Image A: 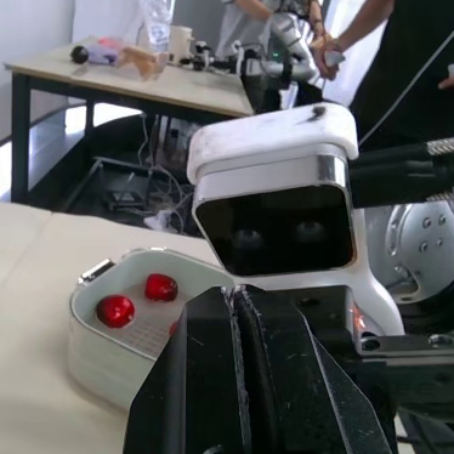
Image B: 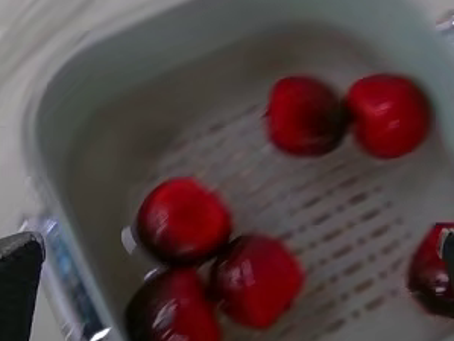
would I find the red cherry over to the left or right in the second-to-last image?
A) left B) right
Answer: A
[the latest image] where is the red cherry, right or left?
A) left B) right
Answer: B
